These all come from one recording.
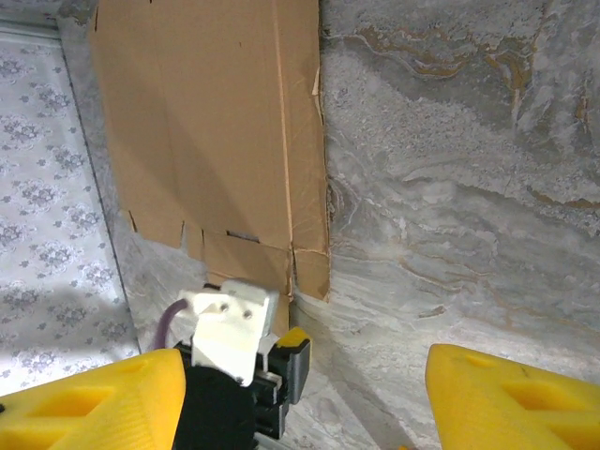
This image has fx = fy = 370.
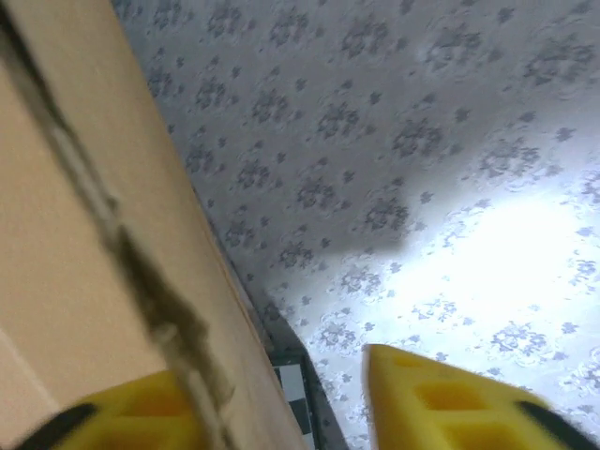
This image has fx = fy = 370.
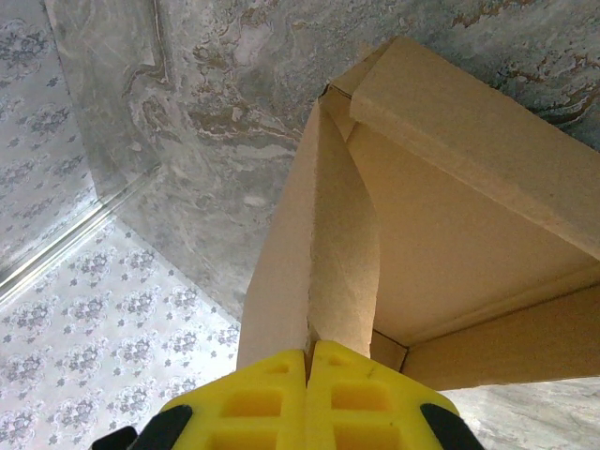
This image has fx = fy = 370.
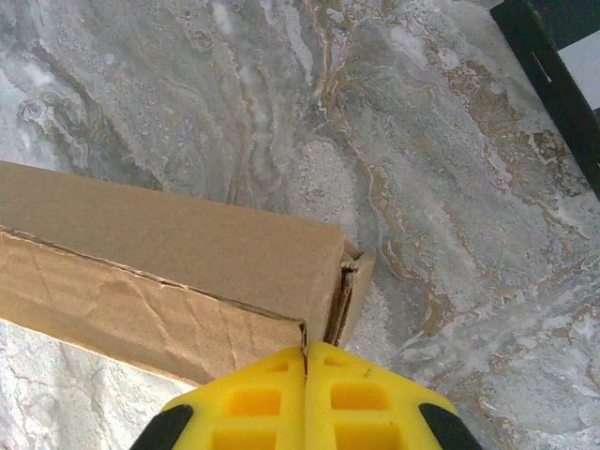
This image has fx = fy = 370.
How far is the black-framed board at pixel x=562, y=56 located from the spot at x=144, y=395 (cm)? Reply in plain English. I'd say 38.3 centimeters.
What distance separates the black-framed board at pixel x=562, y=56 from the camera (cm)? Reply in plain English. About 20.9 centimeters from the camera.
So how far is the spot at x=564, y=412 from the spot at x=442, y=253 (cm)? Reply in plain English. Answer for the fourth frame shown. Roughly 12.5 centimeters.
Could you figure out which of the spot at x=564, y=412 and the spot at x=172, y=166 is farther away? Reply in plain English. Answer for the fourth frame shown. The spot at x=172, y=166 is deeper.
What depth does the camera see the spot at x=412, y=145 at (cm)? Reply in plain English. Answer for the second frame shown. 37.4 centimeters from the camera.
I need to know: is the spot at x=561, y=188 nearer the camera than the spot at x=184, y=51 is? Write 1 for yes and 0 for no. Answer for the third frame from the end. 1
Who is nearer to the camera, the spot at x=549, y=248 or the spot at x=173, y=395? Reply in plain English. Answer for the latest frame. That's the spot at x=549, y=248.
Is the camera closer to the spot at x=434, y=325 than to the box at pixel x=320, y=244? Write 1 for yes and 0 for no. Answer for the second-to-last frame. 0
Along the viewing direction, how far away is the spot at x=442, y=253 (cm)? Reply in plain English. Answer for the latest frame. I'd say 25.7 centimeters.
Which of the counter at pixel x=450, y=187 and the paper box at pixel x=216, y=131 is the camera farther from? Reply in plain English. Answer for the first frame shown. My answer is the paper box.
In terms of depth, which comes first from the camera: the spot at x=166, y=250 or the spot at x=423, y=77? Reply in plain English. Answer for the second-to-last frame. That's the spot at x=423, y=77.
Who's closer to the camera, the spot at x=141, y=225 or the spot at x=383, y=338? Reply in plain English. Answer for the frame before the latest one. The spot at x=383, y=338 is the nearer one.
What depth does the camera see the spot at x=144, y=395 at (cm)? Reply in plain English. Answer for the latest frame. It's 30.6 centimeters away.
